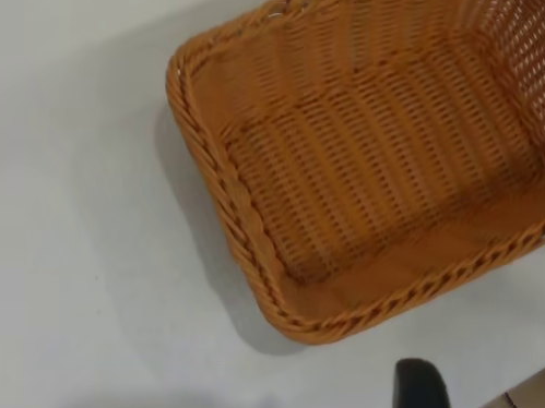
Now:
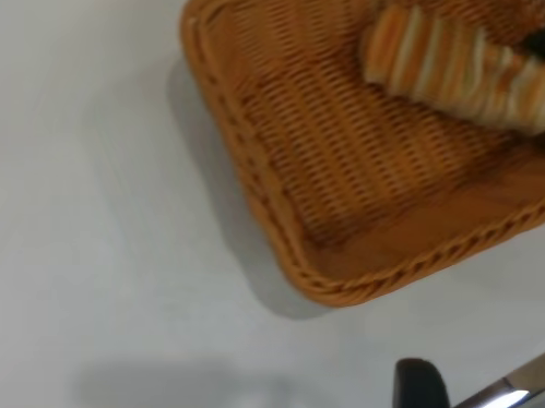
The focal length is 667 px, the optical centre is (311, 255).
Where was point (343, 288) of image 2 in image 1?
[320, 326]
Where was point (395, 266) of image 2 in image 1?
[372, 304]
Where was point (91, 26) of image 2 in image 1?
[80, 72]
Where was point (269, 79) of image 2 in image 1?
[252, 122]
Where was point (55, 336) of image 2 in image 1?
[42, 373]
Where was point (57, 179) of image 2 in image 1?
[45, 219]
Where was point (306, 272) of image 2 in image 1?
[284, 311]
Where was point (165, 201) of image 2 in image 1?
[151, 240]
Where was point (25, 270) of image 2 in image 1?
[13, 308]
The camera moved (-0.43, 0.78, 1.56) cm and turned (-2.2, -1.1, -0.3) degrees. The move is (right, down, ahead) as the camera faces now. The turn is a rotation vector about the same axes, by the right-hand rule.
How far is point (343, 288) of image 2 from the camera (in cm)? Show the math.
Match in image 1: (320, 326)
Lens distortion: small
With the camera's turn undone = (320, 326) rotated by (2.2, 1.1, 0.3) degrees = (332, 300)
Parallax in y = 300 - 288 = 12 px
Pixels from centre = 300 - 255 = 45 px
Depth = (focal length × move down - pixels from centre × move ahead) / parallax = (667 × 0.78 - 45 × 1.56) / 12 = (520.26 - 70.2) / 12 = 450.06 / 12 = 37.5 cm
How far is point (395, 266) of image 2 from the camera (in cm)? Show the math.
Match in image 1: (372, 304)
Lens distortion: small
With the camera's turn undone = (372, 304) rotated by (2.2, 1.1, 0.3) degrees = (385, 279)
Parallax in y = 279 - 266 = 13 px
Pixels from centre = 279 - 255 = 24 px
Depth = (focal length × move down - pixels from centre × move ahead) / parallax = (667 × 0.78 - 24 × 1.56) / 13 = (520.26 - 37.44) / 13 = 482.82 / 13 = 37.1 cm
